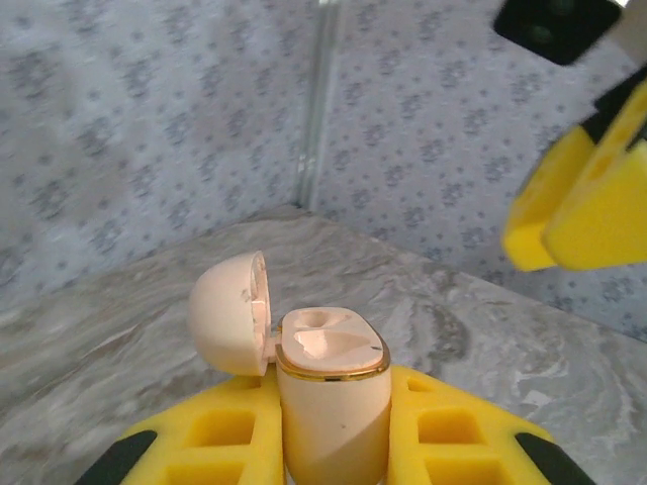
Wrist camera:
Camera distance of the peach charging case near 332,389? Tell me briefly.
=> From the lens, the peach charging case near 332,389 is about 2.4 in away.
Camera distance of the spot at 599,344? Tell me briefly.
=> From the lens, the spot at 599,344 is about 20.9 in away.
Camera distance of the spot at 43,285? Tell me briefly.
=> From the lens, the spot at 43,285 is about 17.8 in away.
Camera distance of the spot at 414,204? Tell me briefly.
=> From the lens, the spot at 414,204 is about 29.4 in away.
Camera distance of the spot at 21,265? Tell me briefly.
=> From the lens, the spot at 21,265 is about 16.7 in away.
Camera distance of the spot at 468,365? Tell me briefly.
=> From the lens, the spot at 468,365 is about 17.6 in away.
